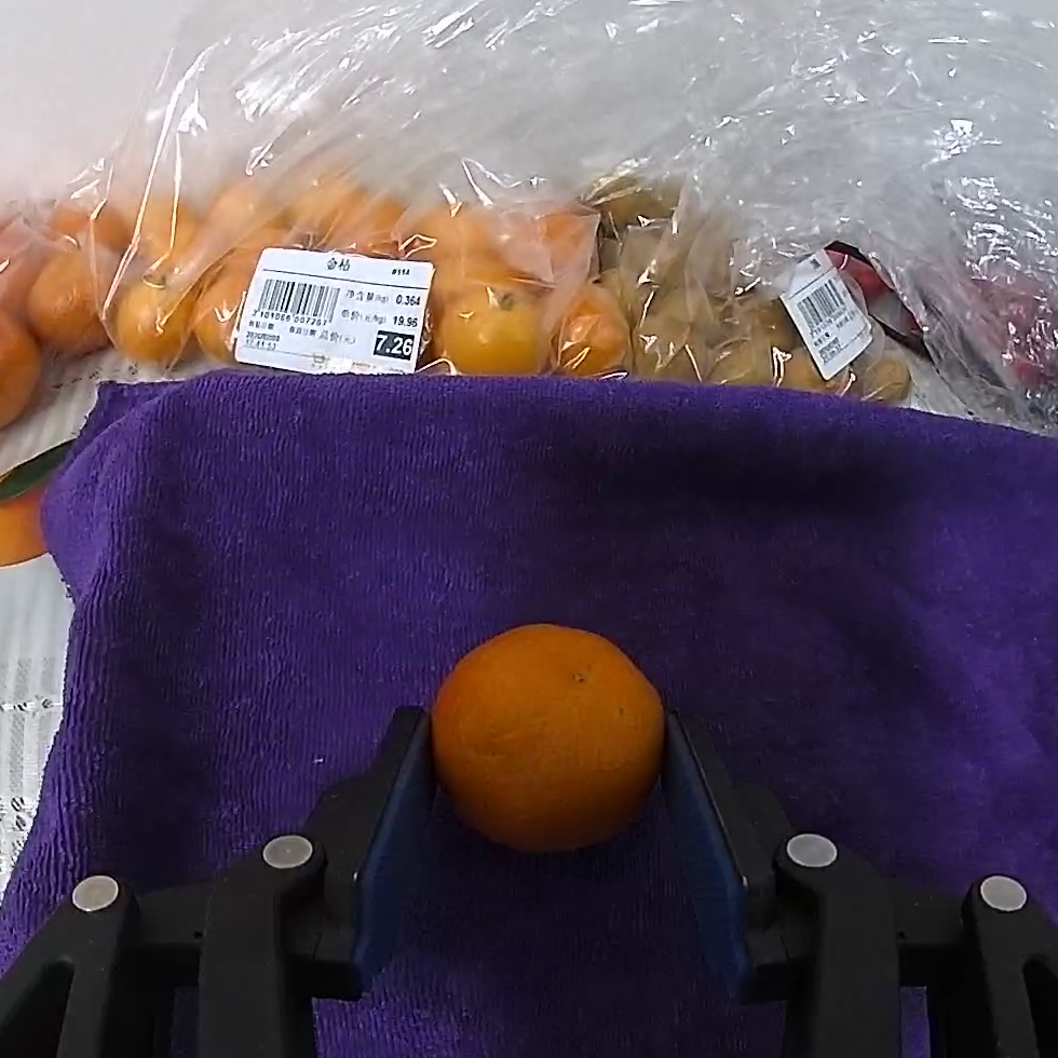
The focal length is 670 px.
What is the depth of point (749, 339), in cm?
19.4
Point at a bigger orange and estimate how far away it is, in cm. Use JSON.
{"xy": [544, 720], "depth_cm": 10.5}
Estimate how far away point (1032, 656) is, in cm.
17.4
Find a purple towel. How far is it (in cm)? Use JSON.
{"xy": [868, 588], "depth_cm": 17.5}
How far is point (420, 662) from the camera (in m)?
0.14
